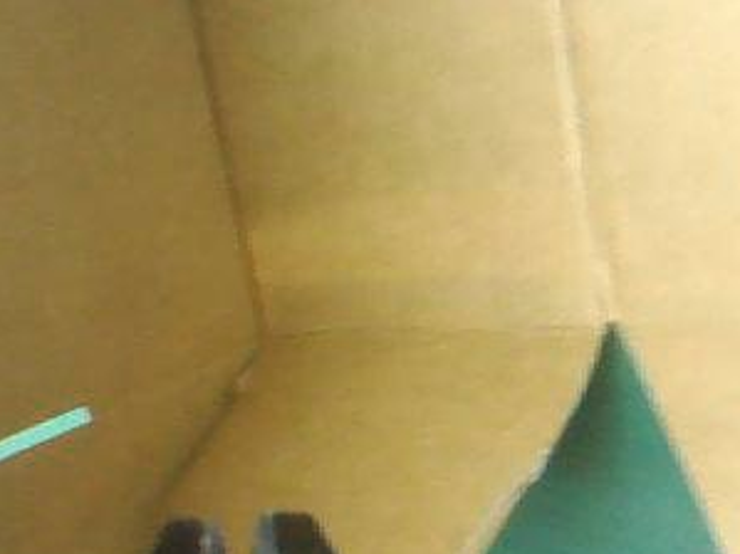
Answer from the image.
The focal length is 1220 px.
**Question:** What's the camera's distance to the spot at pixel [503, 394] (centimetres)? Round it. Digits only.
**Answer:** 28

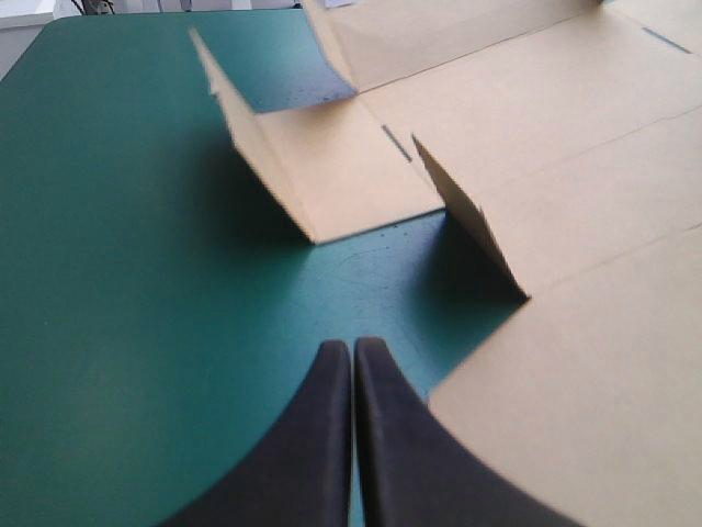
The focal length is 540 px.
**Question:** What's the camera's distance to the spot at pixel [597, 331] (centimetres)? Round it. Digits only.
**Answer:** 33

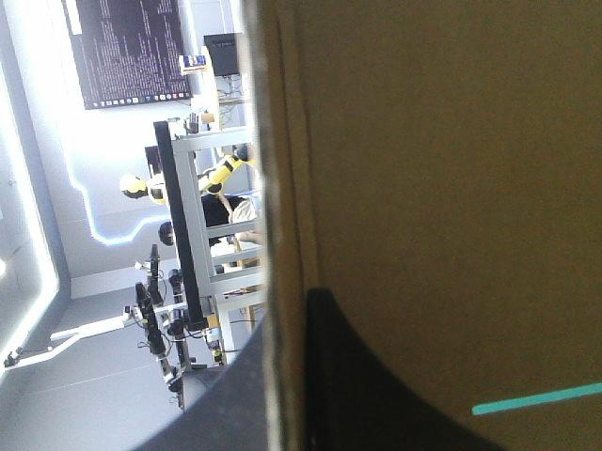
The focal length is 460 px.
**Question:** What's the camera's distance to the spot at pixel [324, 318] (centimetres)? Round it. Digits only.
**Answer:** 10

